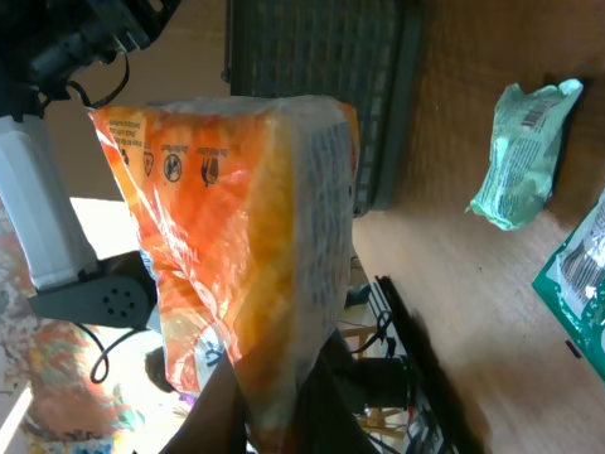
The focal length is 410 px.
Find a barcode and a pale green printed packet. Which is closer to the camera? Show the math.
Barcode: pixel (582, 273), depth ~ 27.6 cm
Pale green printed packet: pixel (513, 194), depth ~ 32.8 cm
Comparison: 27.6 < 32.8
Answer: barcode
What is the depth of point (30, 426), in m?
3.185
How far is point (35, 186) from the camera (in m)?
0.421
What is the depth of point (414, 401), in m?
0.503
